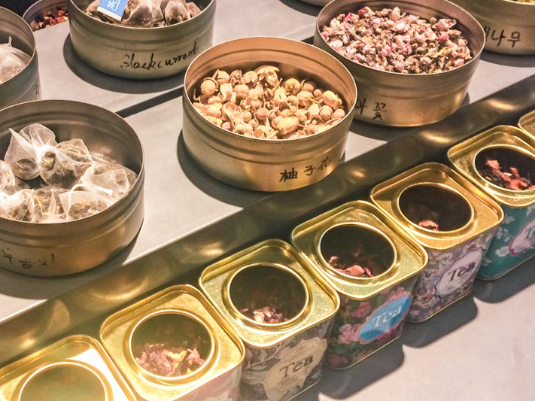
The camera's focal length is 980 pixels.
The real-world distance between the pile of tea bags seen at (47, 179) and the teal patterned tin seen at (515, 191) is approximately 313mm.
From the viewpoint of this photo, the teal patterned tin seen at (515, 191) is 654mm away.
